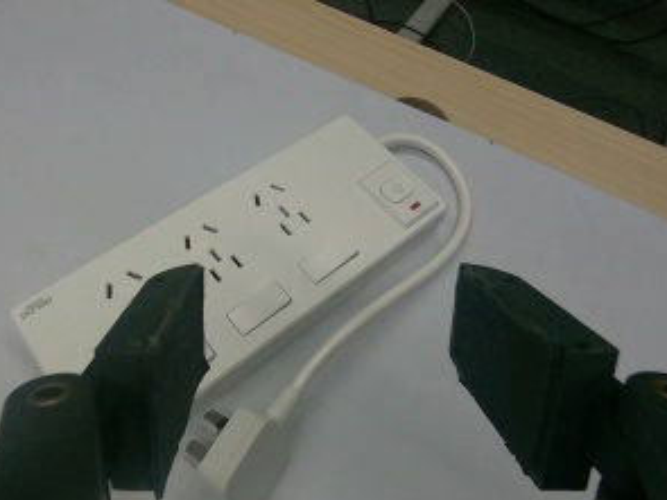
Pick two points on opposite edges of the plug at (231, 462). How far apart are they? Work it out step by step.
Actual span ≈ 3.2 cm
Endpoints: (216, 489), (260, 415)
Span in the image = √((260 − 216)² + (489 − 415)²) = 86 px
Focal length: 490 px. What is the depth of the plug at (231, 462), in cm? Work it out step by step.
Depth = focal length × actual span ÷ span in the image = 490 × 3.2 ÷ 86 = 18.2 cm
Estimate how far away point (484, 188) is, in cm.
30.2
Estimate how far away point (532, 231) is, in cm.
28.9
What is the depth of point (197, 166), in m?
0.300
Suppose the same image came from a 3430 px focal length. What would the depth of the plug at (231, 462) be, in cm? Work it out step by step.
Depth = focal length × actual span ÷ span in the image = 3430 × 3.2 ÷ 86 = 127.6 cm
